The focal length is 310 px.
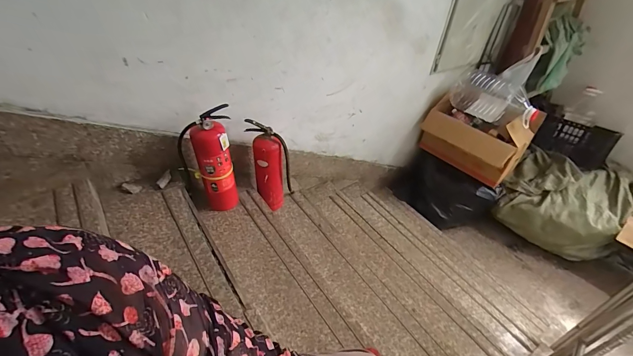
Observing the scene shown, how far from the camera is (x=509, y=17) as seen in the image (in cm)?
206.1

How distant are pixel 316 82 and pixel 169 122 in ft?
2.367

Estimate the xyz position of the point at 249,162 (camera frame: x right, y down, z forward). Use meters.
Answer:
(-0.321, -0.077, 1.498)

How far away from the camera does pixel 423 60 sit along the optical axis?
74.57 inches

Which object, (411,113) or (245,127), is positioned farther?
(411,113)

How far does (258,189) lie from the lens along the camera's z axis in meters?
1.480

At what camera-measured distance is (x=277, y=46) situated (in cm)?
128.0

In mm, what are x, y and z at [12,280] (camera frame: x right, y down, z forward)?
(-155, 52, 159)

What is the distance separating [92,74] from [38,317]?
983 mm

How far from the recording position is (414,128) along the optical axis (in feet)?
7.330

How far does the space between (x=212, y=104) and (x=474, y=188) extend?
1735mm

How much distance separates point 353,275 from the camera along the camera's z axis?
1334mm

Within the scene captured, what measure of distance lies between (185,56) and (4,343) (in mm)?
1051

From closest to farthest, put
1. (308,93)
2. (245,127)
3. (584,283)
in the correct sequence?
(245,127)
(308,93)
(584,283)

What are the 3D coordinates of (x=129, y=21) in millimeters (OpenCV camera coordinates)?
(-496, -417, 826)

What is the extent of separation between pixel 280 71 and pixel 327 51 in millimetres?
279

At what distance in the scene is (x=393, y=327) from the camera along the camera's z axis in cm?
117.4

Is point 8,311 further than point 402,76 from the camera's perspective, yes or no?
No

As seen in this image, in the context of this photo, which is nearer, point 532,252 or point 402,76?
point 402,76

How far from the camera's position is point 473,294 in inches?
63.12

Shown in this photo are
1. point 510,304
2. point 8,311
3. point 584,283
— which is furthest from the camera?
point 584,283

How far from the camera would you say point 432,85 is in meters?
2.068

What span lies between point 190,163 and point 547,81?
2.284m
